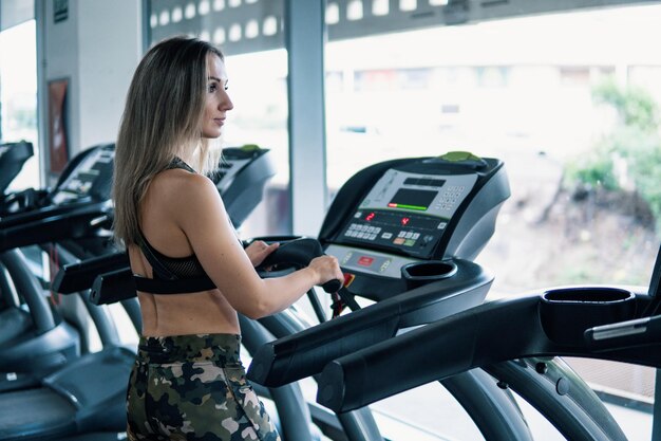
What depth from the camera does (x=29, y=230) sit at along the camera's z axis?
132 inches

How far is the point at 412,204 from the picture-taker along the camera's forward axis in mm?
2256

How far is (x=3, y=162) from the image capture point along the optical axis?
4836mm

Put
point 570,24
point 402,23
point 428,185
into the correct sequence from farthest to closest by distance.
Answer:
point 402,23, point 570,24, point 428,185

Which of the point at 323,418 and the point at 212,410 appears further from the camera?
the point at 323,418

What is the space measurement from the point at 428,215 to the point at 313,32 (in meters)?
1.94

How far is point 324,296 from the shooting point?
13.8ft

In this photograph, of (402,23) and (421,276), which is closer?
(421,276)

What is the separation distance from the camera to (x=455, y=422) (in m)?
3.72

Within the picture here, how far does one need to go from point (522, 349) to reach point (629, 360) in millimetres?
177

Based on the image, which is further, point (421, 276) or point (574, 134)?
point (574, 134)

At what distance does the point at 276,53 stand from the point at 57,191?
51.4 inches

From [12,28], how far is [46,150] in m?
2.36

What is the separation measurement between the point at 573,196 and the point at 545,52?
52 centimetres

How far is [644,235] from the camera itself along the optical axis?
2.84 m

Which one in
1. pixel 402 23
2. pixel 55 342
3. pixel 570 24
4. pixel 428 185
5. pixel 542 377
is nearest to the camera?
pixel 542 377

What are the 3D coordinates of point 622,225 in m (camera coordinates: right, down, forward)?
(0.98, 0.02, 2.91)

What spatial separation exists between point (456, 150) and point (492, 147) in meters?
1.14

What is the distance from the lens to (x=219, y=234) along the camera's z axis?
1754 mm

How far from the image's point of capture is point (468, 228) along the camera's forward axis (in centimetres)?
211

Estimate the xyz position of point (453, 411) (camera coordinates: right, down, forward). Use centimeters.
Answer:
(54, 83, 378)

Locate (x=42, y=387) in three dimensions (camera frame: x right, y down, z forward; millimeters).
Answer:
(-1354, 785, 4082)

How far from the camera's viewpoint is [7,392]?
404 centimetres
